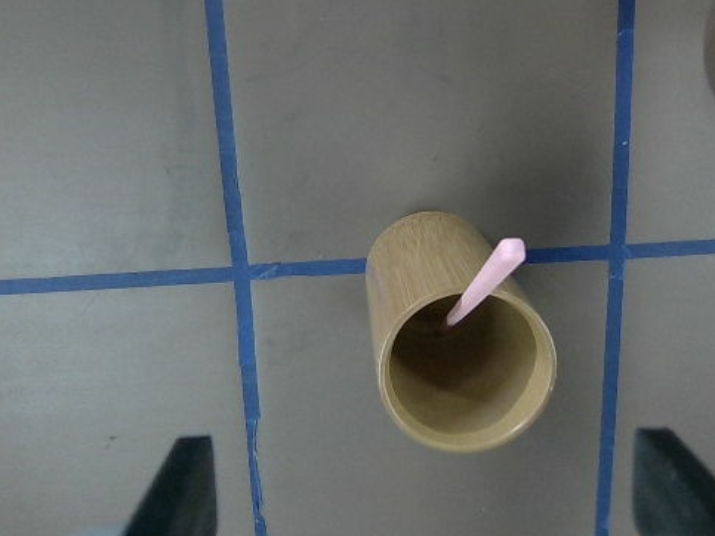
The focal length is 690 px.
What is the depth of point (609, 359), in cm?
45.4
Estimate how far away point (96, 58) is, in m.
0.395
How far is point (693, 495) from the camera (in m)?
0.119
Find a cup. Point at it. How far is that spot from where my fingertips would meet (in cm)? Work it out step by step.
Where the fingertips would meet: pixel (419, 446), depth ≈ 16.0 cm
Cup: pixel (470, 384), depth ≈ 36.6 cm
Ahead = object depth - fingertip depth = 36.6 - 16.0 = 20.6 cm
Right of the fingertips ≈ 4.2 cm
Down from the fingertips ≈ 4.1 cm
Total distance = √(ahead² + right² + down²) = √(20.6² + 4.2² + 4.1²) = 21.4 cm
